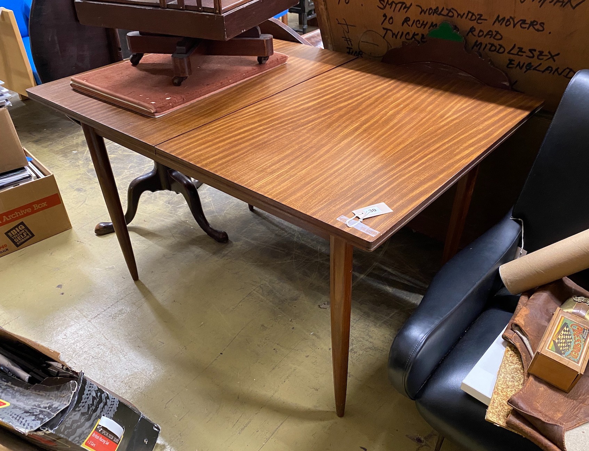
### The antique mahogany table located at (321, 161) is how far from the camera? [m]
about 1.76 meters

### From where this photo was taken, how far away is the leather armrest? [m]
about 1.66 meters

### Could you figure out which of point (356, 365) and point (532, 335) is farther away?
point (356, 365)

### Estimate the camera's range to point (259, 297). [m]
about 2.57 meters

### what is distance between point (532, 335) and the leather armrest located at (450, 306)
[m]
about 0.20 meters

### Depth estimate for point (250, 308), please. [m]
about 2.51 meters

